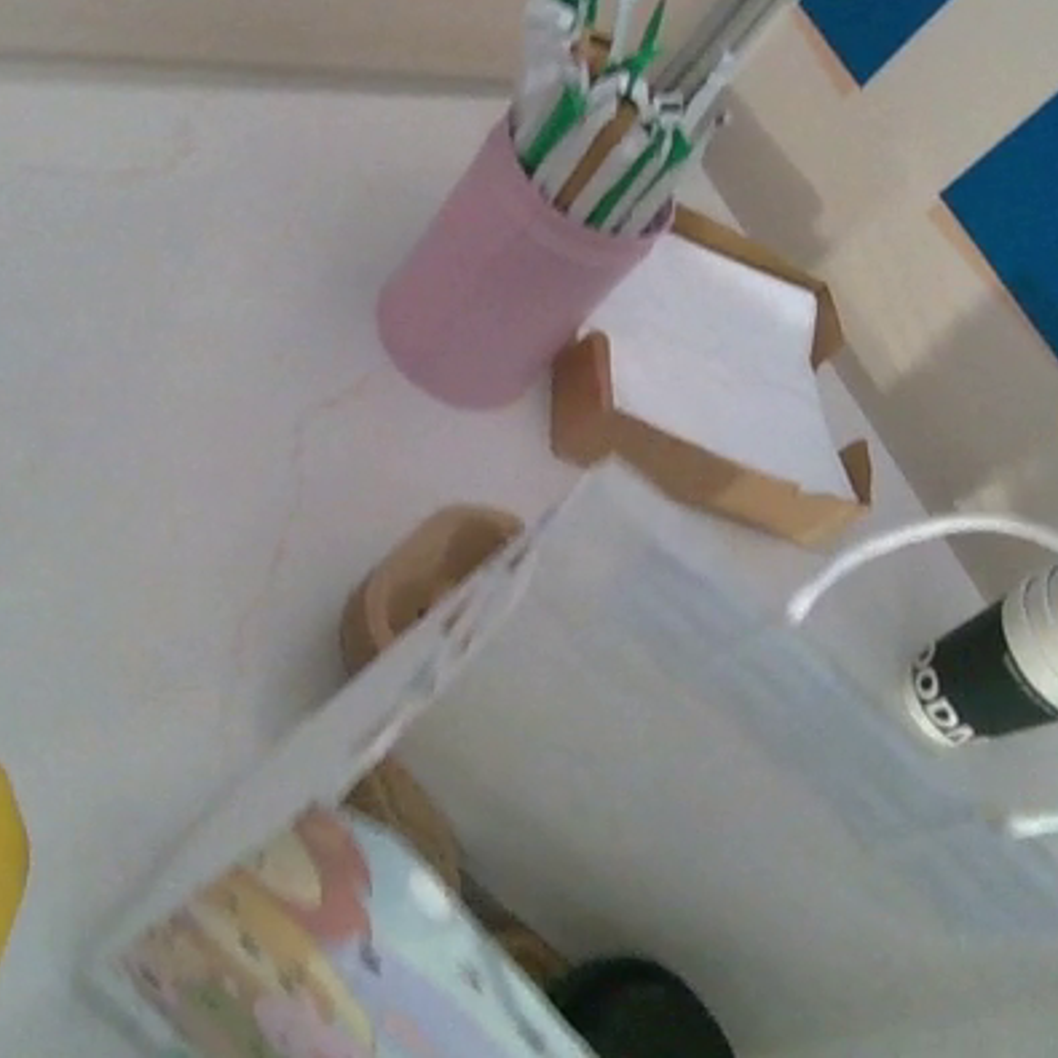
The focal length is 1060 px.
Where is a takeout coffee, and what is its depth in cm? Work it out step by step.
Pixel: (1013, 660)
Endpoints: (1019, 588), (1047, 722)
Apparent span = sqrt((1047 - 1019)^2 + (722 - 588)^2) = 137 px
Real span: about 7.8 cm
Distance = focal length * real span / apparent span = 1060 * 7.8 / 137 = 60.4 cm
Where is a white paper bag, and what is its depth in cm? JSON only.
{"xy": [740, 740], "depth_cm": 29.9}
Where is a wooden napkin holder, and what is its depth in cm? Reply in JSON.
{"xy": [713, 384], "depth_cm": 70.4}
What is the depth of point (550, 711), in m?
0.332
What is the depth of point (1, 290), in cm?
50.8
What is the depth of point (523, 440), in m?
0.631
